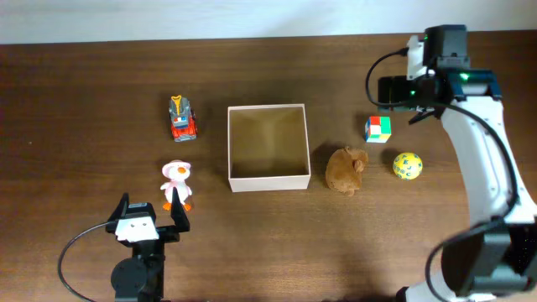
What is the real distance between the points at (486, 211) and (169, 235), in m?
0.518
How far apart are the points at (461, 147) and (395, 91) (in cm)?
22.6
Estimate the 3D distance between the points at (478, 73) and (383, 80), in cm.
21.0
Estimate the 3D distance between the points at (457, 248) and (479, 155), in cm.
11.9
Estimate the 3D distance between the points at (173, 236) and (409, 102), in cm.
50.5
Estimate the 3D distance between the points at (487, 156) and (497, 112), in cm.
7.3
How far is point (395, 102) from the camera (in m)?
0.715
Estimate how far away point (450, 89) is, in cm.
52.4
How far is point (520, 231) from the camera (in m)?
0.461
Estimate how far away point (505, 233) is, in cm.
42.1
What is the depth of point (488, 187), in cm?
45.4
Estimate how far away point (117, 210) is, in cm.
72.8
